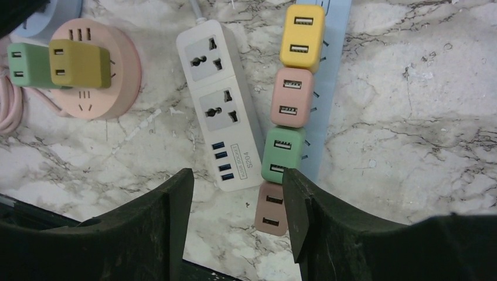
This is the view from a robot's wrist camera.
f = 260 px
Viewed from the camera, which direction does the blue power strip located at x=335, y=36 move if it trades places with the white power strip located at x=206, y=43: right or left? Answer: left
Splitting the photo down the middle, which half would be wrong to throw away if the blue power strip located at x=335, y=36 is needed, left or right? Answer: right
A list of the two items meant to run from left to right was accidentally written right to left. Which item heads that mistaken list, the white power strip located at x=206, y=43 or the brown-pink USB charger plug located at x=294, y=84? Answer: the brown-pink USB charger plug
